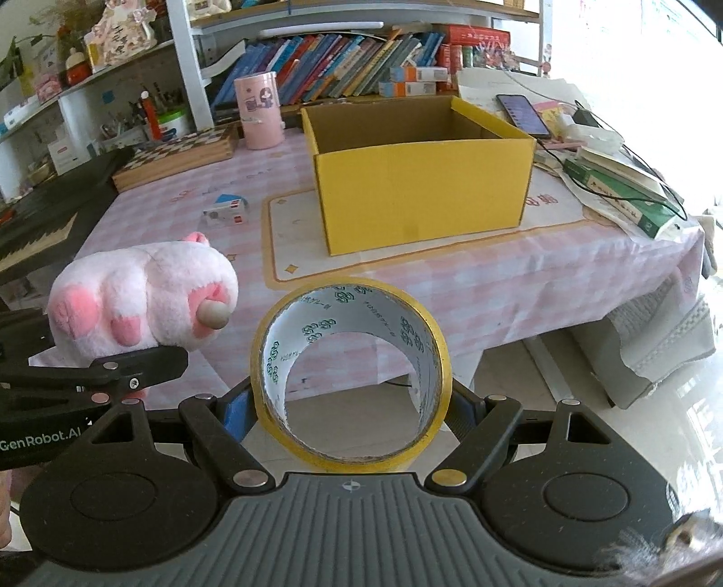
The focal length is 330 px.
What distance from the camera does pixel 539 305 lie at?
16.22 inches

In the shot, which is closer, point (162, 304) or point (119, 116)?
point (162, 304)

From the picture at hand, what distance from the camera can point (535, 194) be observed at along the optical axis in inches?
17.06

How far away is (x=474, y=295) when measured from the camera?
0.368 m

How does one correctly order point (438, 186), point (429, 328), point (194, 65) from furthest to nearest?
1. point (194, 65)
2. point (438, 186)
3. point (429, 328)

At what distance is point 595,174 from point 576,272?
0.204 m

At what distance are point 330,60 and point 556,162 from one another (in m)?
0.598

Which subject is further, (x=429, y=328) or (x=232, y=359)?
(x=232, y=359)

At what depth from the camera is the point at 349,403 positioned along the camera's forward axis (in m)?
1.042

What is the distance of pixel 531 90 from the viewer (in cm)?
55.1

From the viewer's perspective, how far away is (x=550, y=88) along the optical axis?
1.922 feet

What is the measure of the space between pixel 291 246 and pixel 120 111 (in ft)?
3.058

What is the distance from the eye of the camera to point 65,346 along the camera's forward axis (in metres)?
0.114

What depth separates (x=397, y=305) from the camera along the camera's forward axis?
13.9cm

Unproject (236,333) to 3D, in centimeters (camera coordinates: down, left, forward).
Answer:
(3.5, 11.8, 34.1)

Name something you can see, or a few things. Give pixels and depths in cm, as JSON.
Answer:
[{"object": "open yellow box", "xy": [420, 199], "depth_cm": 32.6}, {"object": "yellow tape roll", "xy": [350, 375], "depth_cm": 43.2}]

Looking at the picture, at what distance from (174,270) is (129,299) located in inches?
1.04

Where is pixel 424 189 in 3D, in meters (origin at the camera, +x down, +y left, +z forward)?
(-0.110, -0.076, 0.318)
